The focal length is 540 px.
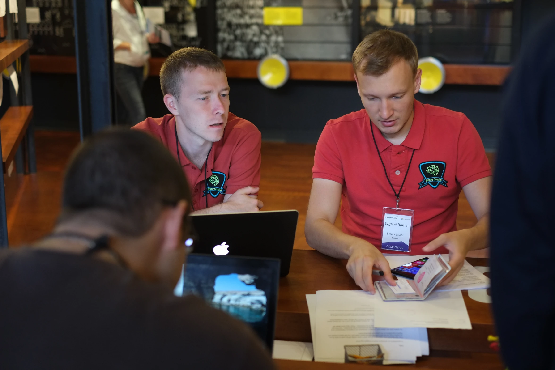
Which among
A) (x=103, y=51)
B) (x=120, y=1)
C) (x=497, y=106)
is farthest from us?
(x=497, y=106)

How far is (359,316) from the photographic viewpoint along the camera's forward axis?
1.24 meters

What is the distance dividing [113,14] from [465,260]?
176 inches

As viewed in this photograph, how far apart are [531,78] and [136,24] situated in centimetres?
515

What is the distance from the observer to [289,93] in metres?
6.66

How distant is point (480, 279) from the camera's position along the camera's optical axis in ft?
4.79

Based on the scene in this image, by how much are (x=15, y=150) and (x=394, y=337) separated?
2.83 meters

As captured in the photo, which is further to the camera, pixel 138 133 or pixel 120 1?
pixel 120 1

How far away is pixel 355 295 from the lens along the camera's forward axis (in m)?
1.35

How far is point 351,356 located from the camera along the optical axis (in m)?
1.13

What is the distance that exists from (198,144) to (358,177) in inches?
23.8

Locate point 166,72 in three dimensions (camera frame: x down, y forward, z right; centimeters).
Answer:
(-42, 201, -41)

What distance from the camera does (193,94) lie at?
193cm

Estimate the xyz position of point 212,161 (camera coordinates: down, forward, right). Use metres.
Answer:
(-0.09, 2.03, -0.24)

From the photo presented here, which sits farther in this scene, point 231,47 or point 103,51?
point 231,47

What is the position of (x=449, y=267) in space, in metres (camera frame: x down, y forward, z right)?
(0.19, 1.26, 0.40)

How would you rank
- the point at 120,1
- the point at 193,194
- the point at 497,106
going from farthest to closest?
the point at 497,106, the point at 120,1, the point at 193,194

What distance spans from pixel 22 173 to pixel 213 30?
9.50ft

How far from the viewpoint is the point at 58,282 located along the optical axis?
0.61 meters

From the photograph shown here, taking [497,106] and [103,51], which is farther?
[497,106]

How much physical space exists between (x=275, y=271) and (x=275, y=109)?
5.81 metres

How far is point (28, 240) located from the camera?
135 inches

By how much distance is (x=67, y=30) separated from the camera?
671cm
